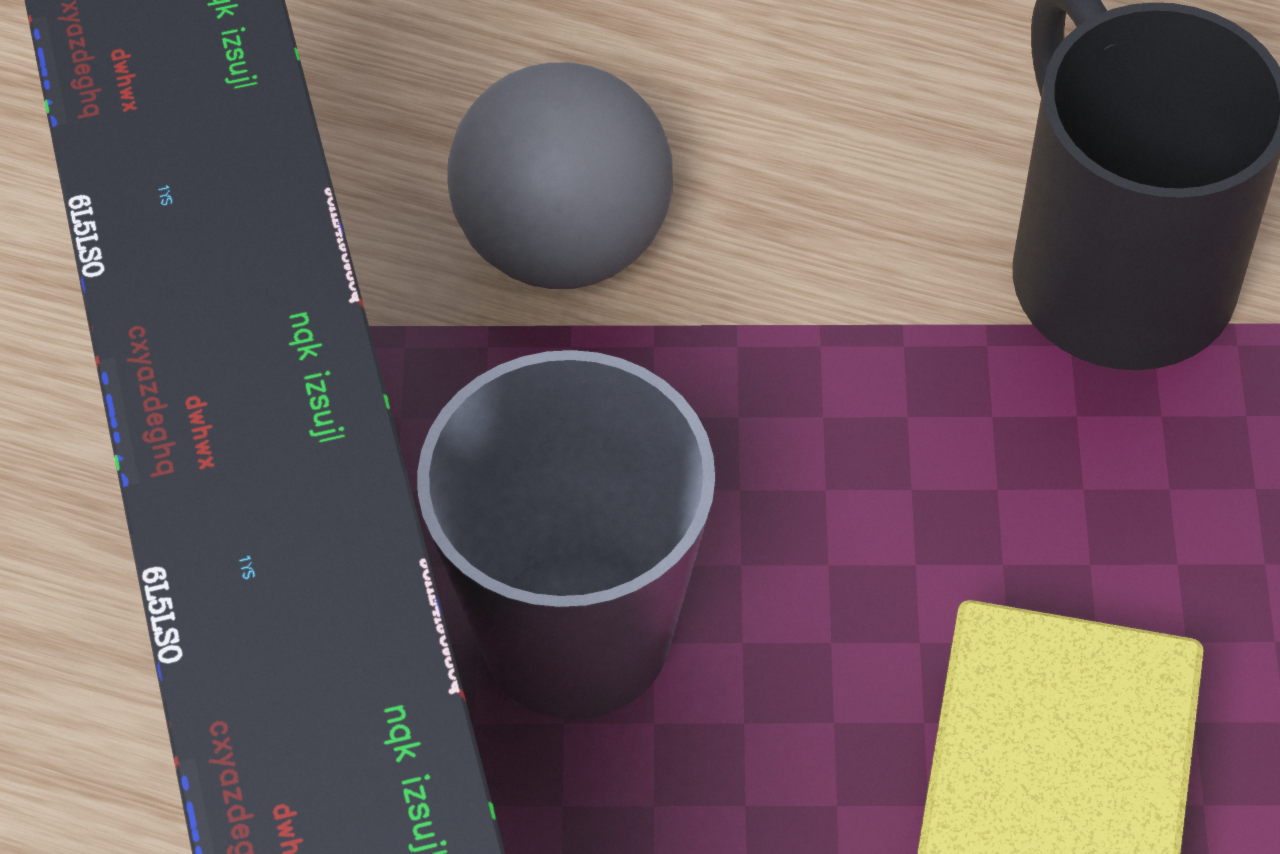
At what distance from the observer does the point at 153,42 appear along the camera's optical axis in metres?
0.65

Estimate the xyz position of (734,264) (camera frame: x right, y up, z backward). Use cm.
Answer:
(2.9, 4.9, -87.6)

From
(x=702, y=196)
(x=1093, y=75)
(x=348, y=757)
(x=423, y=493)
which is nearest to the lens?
(x=348, y=757)

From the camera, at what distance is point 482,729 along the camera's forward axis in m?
0.79

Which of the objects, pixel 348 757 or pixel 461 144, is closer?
pixel 348 757

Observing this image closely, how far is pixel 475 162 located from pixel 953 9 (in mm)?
187

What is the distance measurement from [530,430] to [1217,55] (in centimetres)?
22.6

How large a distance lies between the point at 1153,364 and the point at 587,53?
0.21m

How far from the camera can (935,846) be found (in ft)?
2.41

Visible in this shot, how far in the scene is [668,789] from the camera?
78.4 centimetres

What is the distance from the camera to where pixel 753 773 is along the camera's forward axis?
786 mm

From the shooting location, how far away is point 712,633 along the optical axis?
808 mm

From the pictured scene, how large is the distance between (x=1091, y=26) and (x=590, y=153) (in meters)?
0.14

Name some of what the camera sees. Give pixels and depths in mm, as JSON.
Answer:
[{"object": "mug", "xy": [1151, 127], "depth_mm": 858}, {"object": "cup", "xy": [568, 521], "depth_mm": 806}]

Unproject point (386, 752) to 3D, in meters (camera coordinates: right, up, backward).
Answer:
(-0.049, -0.063, -0.560)

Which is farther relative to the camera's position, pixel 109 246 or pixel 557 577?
pixel 557 577

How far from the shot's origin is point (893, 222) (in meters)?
0.88

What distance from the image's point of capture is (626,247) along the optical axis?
2.748 ft
